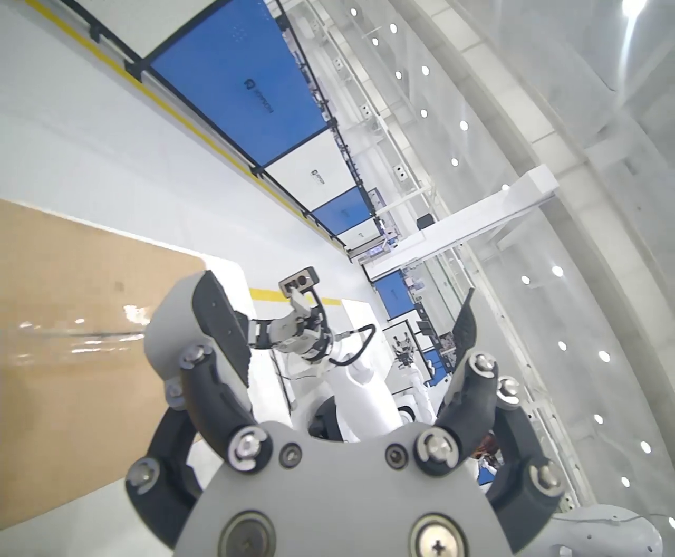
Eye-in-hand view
**What's the length of the vector from the surface at (284, 290) to the box at (69, 327), in centimeters?**
Approximately 29 cm.

**What's the length of the vector from the surface at (179, 41) to the surface at (475, 42), in centimeters?**
Approximately 577 cm.

**What's the length of the vector from the surface at (494, 13) to the surface at (513, 434), in centimeters?**
Approximately 695 cm.

**When you look at this photo, can you tell me which of the two, the box at (69, 327) or the surface at (118, 311), is positioned farther away from the camera that took it?**
Looks like the surface at (118, 311).

**Is the camera more than 10 cm away from the surface at (513, 434)? (yes/no)**
no

**Tell me how much more distant the surface at (179, 41) is than the surface at (284, 290). [centimeters]**
Roughly 117 cm farther from the camera.

